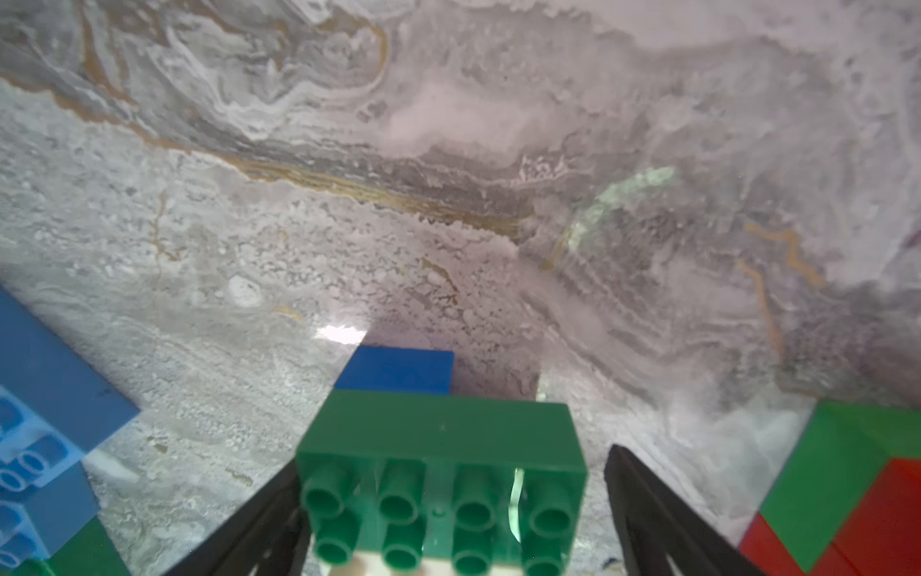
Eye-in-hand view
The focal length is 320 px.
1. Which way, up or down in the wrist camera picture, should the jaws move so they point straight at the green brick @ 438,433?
up
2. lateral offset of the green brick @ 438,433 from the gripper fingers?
left by 6 mm
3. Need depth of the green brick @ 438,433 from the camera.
75 mm
